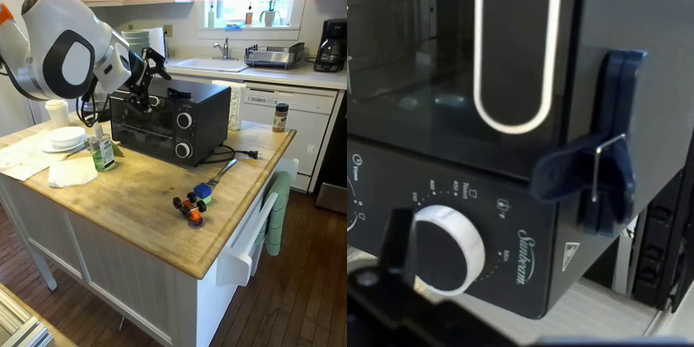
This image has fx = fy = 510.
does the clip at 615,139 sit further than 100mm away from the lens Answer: Yep
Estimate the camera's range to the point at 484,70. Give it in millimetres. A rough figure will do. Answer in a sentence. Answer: The z-distance from the camera to the point at 484,70 is 154mm.
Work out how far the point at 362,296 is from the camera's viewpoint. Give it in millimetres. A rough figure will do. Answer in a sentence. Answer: Relative to the camera, the point at 362,296 sits at a depth of 104mm.
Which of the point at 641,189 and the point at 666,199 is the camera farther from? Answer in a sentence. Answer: Of the point at 641,189 and the point at 666,199, the one sitting further away is the point at 666,199.
